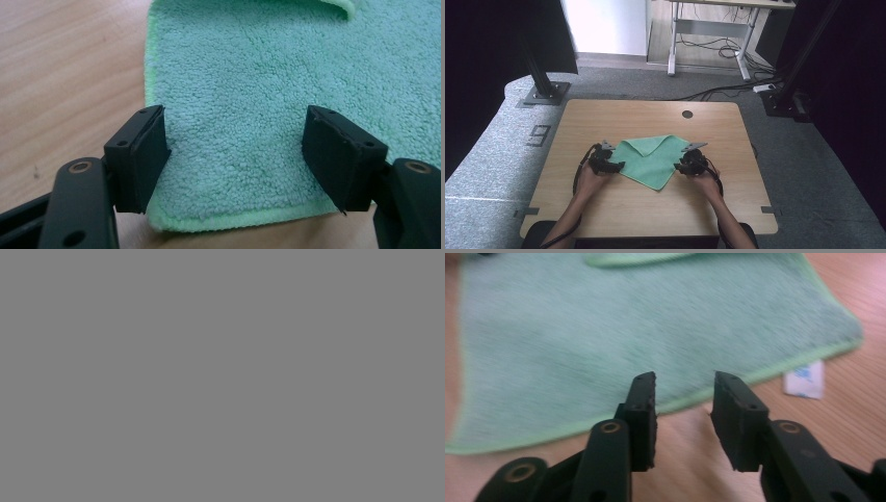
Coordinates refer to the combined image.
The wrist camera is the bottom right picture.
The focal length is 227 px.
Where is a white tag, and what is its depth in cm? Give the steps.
Position in the image: (804, 378)
Endpoints: (784, 379), (824, 379)
Size in pixels = 824 - 784 = 40 px
Real size ~ 2.3 cm
Depth = focal length * real size / size in pixels = 227 * 2.3 / 40 = 13.1 cm
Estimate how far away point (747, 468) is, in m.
0.077
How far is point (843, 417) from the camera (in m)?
0.125
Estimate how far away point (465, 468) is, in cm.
12.2
